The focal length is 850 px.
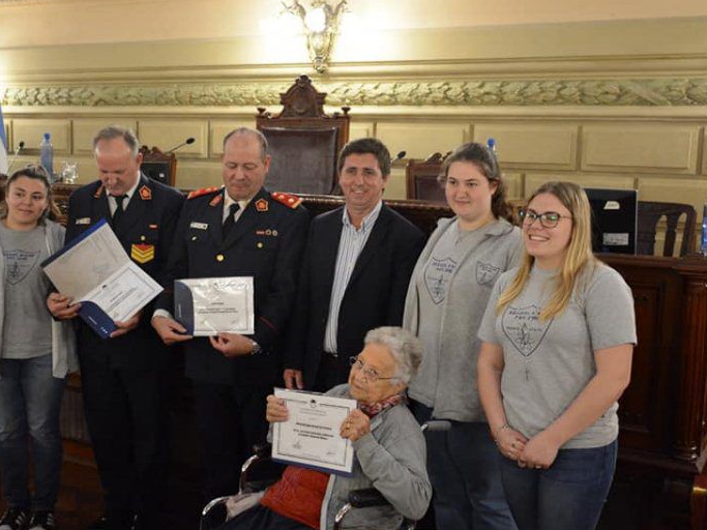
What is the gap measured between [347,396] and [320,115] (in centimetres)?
342

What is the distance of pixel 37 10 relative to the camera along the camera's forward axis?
721 centimetres

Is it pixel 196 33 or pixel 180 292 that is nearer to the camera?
pixel 180 292

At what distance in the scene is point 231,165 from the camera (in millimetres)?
2727

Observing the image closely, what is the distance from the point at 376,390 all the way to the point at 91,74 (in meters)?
5.68

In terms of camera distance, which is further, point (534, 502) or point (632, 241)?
point (632, 241)

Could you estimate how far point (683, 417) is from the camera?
2.69 m

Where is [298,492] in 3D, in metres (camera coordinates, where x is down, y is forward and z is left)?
(0.59, 2.21, 0.14)

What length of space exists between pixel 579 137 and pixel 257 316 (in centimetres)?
318

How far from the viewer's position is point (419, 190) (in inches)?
187

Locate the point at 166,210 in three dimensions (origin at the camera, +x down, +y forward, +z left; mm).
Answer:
(-192, 2967, 662)

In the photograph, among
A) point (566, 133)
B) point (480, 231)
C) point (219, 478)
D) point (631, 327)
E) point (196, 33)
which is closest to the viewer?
point (631, 327)

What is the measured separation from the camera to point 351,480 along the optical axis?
2.11m

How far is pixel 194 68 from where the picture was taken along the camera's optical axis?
6525 mm

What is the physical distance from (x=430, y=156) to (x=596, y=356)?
3.67m

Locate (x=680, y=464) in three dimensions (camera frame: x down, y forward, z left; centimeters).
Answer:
(63, 269, -103)

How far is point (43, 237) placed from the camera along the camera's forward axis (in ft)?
10.1

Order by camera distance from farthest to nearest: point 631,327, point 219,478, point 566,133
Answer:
point 566,133 > point 219,478 > point 631,327

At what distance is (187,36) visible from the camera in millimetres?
6566

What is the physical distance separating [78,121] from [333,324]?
5.24 metres

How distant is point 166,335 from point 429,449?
3.06ft

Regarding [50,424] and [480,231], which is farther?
[50,424]

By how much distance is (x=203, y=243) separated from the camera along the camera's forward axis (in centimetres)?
280
